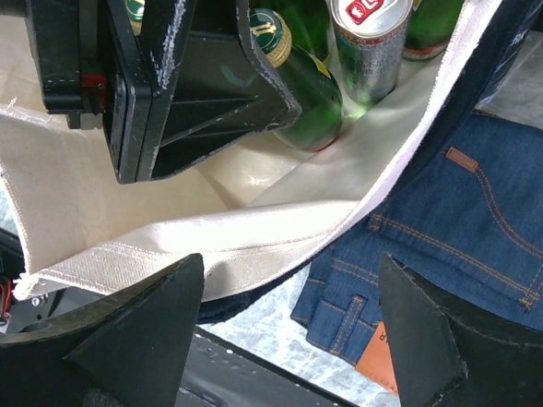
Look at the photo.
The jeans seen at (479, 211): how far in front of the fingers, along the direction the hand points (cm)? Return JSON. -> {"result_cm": 12.5}
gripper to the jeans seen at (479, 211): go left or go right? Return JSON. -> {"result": "right"}
